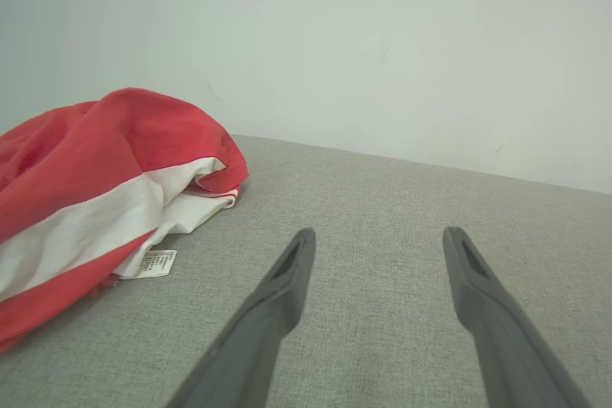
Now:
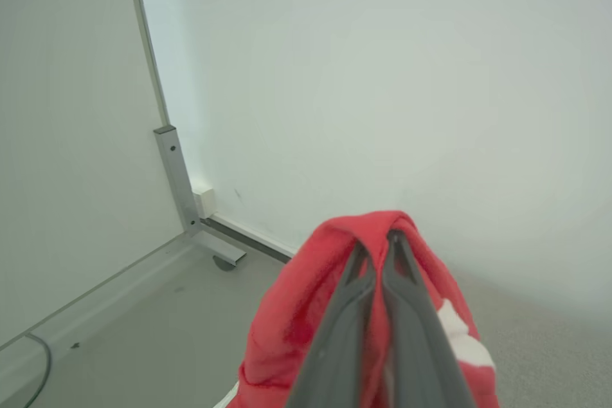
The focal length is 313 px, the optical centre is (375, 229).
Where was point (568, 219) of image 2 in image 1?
[377, 59]
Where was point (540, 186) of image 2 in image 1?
[345, 28]
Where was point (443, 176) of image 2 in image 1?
[257, 36]
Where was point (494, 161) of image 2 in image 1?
[299, 9]
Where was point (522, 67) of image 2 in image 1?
out of view
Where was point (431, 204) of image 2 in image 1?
[254, 72]
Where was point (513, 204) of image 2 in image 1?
[328, 54]
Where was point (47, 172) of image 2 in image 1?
out of view
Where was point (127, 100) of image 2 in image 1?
out of view
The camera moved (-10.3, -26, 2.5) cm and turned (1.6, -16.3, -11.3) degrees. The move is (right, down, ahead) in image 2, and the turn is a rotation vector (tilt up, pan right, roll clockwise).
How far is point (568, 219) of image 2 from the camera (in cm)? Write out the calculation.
In image 1: (377, 59)
Lens distortion: small
With the camera's turn undone = (377, 59) rotated by (-1.6, 16.3, 11.3) degrees = (502, 73)
Disparity in y = 73 - 219 = -146 px
Pixels from centre = 73 - 229 = -156 px
Depth = (focal length · move down - pixels from centre · move ahead) / disparity = (313 · (-26) - (-156) · 2.5) / (-146) = (-8138 - (-390)) / (-146) = -7748 / (-146) = 53.1 cm
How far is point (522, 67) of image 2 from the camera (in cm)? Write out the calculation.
In image 1: out of view, so can't triangulate
Depth by eye ≈ 44.6 cm
